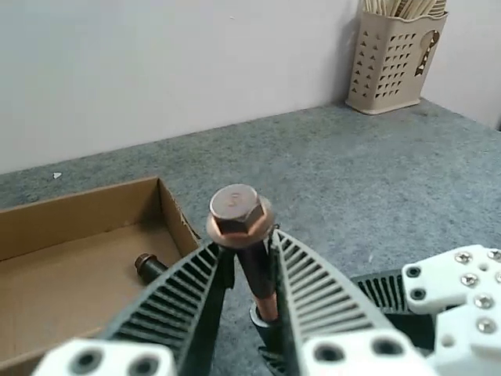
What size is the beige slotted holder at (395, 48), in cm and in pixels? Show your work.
Actual size ≈ 15.9 cm
Opposite edges: (384, 111), (404, 20)
Size in the image = √((404 - 384)² + (111 - 20)²) = 93 px
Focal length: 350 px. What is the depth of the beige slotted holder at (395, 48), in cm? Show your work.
Distance = focal length × actual size / size in the image = 350 × 15.9 / 93 = 59.8 cm
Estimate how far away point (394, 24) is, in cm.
57.1
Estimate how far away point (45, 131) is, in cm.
42.1
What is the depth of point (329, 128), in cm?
58.2
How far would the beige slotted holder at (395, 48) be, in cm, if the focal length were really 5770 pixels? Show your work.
Distance = focal length × actual size / size in the image = 5770 × 15.9 / 93 = 986.5 cm
